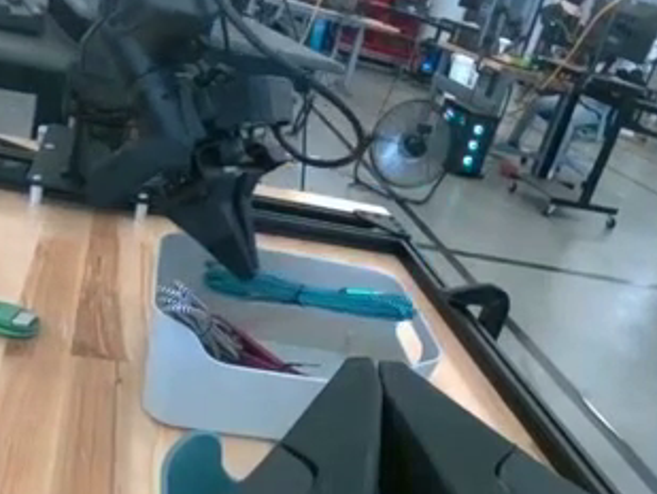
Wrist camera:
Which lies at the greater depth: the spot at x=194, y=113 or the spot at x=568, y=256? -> the spot at x=568, y=256
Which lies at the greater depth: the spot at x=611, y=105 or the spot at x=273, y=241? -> the spot at x=611, y=105
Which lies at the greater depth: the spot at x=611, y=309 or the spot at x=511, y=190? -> the spot at x=511, y=190
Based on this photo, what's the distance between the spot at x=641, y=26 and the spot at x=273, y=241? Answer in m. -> 4.24 metres
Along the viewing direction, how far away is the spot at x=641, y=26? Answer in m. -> 4.28 metres
